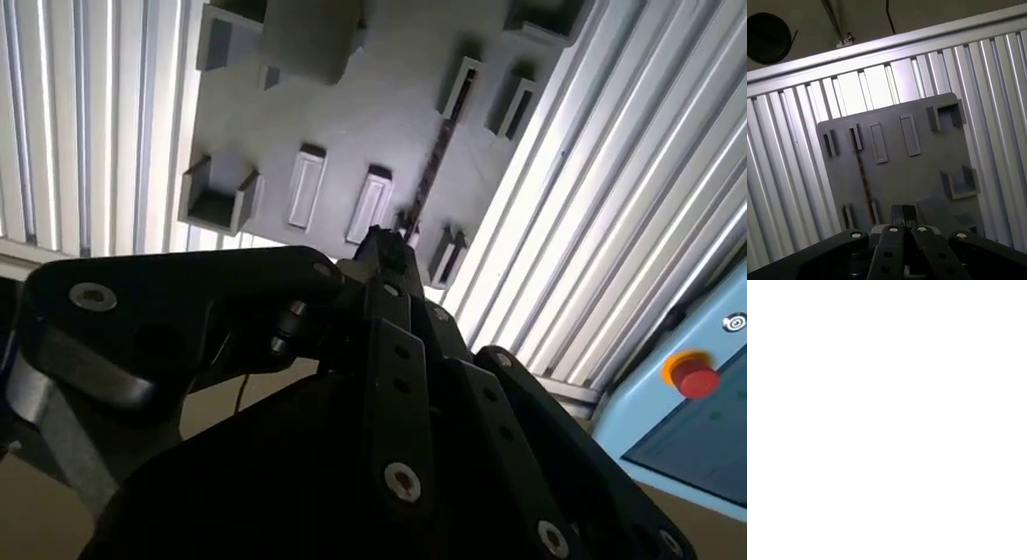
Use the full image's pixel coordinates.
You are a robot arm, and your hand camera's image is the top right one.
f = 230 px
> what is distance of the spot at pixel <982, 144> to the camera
Its depth is about 34 centimeters.
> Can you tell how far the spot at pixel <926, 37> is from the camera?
I'd estimate 33 centimeters.
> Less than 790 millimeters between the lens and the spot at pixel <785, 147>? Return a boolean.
true
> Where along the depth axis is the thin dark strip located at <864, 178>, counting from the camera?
33 centimeters.
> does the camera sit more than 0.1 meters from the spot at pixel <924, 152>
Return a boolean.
true
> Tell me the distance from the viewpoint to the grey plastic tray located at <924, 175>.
Close to 33 centimeters.
